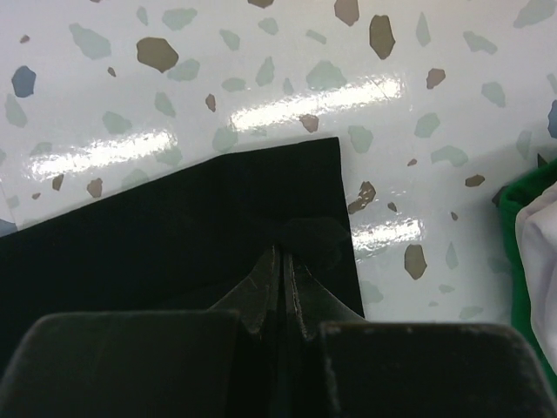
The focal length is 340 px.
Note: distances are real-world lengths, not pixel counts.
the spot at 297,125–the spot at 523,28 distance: 0.121 m
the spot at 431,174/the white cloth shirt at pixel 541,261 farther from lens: the spot at 431,174
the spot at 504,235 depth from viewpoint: 0.181 m
